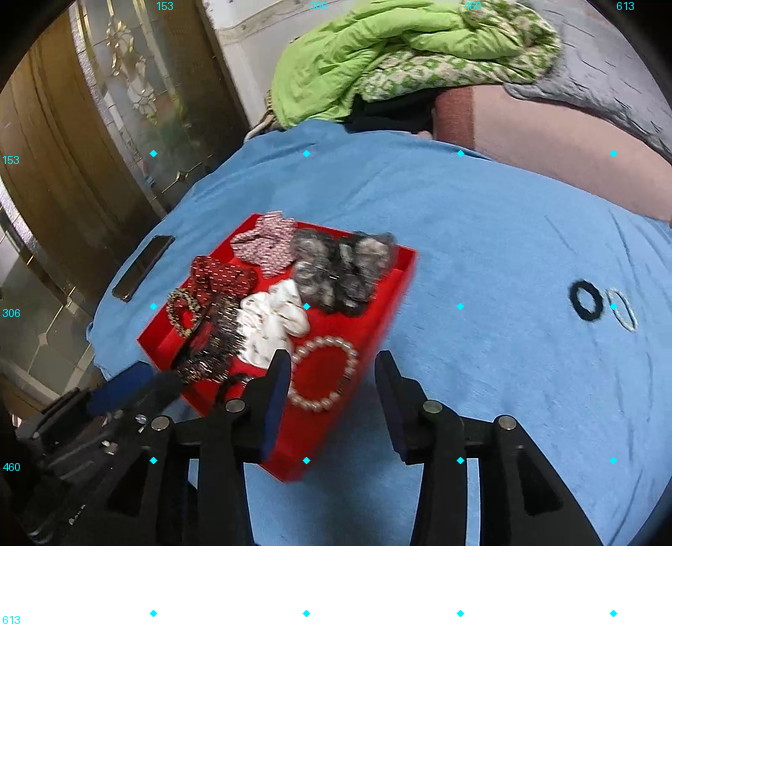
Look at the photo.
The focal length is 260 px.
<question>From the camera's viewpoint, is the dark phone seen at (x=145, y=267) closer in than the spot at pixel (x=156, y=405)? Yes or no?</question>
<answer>No</answer>
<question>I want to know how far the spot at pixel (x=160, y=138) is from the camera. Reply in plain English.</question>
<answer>Close to 26.9 inches.</answer>
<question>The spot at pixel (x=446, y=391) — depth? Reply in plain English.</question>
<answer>That's 7.3 inches.</answer>
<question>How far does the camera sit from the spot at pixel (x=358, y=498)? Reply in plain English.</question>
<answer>Around 5.7 inches.</answer>
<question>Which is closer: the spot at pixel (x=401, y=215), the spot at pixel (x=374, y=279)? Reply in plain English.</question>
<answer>the spot at pixel (x=374, y=279)</answer>
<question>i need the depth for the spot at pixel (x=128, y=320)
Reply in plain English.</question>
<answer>Around 12.5 inches.</answer>
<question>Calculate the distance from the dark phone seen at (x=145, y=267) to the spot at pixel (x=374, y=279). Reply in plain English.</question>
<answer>Around 16.4 inches.</answer>
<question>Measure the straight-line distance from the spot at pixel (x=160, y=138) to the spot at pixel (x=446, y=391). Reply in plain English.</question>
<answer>~43.4 inches</answer>
